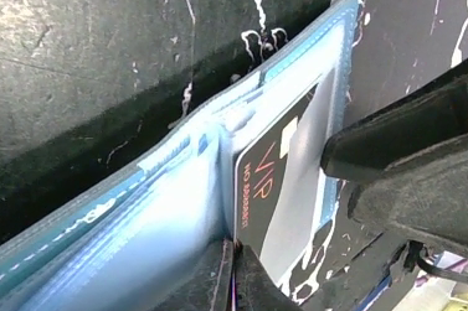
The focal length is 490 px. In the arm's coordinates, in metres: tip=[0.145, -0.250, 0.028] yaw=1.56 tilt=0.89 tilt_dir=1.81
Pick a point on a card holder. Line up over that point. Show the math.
Card holder: pixel (103, 259)
Where the gripper would land: (202, 234)
Error right in the picture: about -0.041 m
Error up in the picture: about 0.030 m, after correcting for the viewing angle (in raw pixels, the point is below the landing spot)
Picture right, in the arm's axes = (cos(yaw), sin(yaw)) = (cos(1.56), sin(1.56)) = (0.011, 1.000)
Picture up, in the arm's axes = (-sin(yaw), cos(yaw)) = (-1.000, 0.011)
Move = error right * picture right + error up * picture up = -0.041 * (0.011, 1.000) + 0.030 * (-1.000, 0.011) = (-0.030, -0.041) m
Target = tip + move = (0.145, -0.250) + (-0.030, -0.041) = (0.115, -0.291) m
Distance to move = sqrt((-0.030)^2 + (-0.041)^2) = 0.051 m
Lined up before moving (within 0.02 m)? 0.051 >= 0.02, so no
